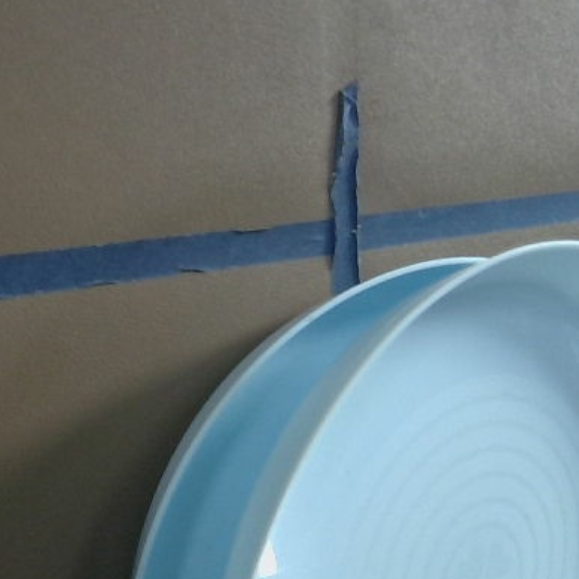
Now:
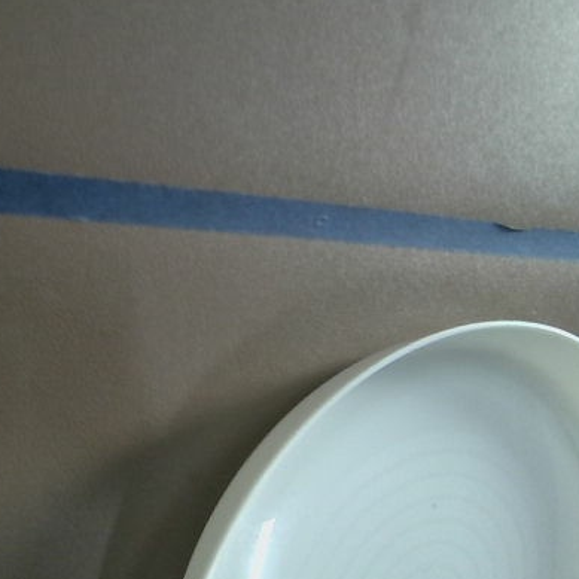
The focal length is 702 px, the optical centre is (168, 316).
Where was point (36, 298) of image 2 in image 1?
out of view
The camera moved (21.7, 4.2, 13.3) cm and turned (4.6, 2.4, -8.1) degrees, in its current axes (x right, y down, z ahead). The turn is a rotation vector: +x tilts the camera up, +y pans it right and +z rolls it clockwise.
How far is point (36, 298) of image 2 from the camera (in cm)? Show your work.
Match in image 1: out of view, so can't triangulate
Depth: about 15.0 cm
